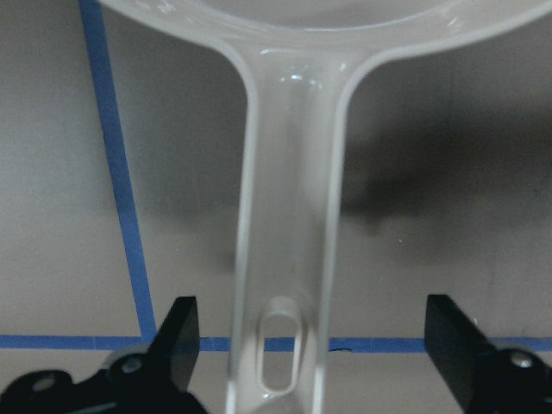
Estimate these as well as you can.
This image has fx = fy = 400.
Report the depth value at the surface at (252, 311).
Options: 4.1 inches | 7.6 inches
7.6 inches
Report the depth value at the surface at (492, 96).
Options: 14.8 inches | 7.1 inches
7.1 inches
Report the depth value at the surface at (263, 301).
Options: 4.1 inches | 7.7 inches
7.7 inches
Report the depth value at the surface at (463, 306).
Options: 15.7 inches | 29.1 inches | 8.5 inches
8.5 inches
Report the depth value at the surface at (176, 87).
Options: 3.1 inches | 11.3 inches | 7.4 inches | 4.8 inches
7.4 inches
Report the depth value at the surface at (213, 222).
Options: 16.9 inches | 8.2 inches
8.2 inches
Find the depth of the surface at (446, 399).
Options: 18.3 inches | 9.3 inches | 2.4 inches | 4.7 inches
9.3 inches
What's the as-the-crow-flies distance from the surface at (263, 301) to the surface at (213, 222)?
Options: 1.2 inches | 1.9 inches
1.9 inches
